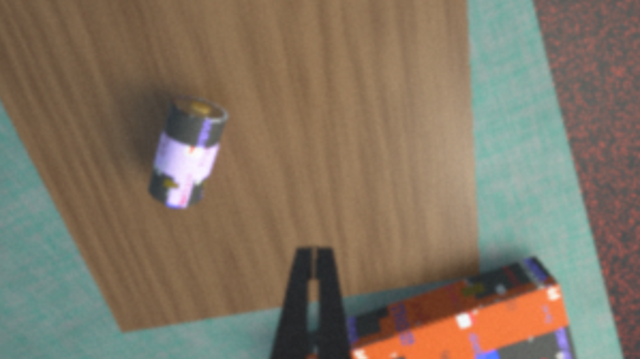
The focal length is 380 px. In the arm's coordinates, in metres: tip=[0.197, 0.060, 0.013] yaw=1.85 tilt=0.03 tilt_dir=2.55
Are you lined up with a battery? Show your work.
Battery: pixel (187, 150)
Where the gripper would land: (314, 158)
Gap right in the image: about -0.072 m
Gap up in the image: about 0.020 m
Image right, in the arm's axes = (cos(yaw), sin(yaw)) = (cos(1.85), sin(1.85)) = (-0.276, 0.961)
Image up, in the arm's axes = (-sin(yaw), cos(yaw)) = (-0.961, -0.276)
Move = gap right * image right + gap up * image up = -0.072 * (-0.276, 0.961) + 0.020 * (-0.961, -0.276) = (0.001, -0.075) m
Goal = tip + move = (0.197, 0.060) + (0.001, -0.075) = (0.198, -0.015) m
Distance to move = sqrt(0.001^2 + (-0.075)^2) = 0.075 m
Lined up (within 0.02 m)? 0.075 >= 0.02, so no
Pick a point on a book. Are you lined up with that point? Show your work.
Book: pixel (465, 355)
Where the gripper would land: (314, 158)
Gap right in the image: about 0.116 m
Gap up in the image: about -0.152 m
Image right, in the arm's axes = (cos(yaw), sin(yaw)) = (cos(1.85), sin(1.85)) = (-0.276, 0.961)
Image up, in the arm's axes = (-sin(yaw), cos(yaw)) = (-0.961, -0.276)
Move = gap right * image right + gap up * image up = 0.116 * (-0.276, 0.961) + (-0.152) * (-0.961, -0.276) = (0.114, 0.153) m
Goal = tip + move = (0.197, 0.060) + (0.114, 0.153) = (0.311, 0.213) m
Distance to move = sqrt(0.114^2 + 0.153^2) = 0.191 m
Lined up (within 0.02 m)? 0.191 >= 0.02, so no
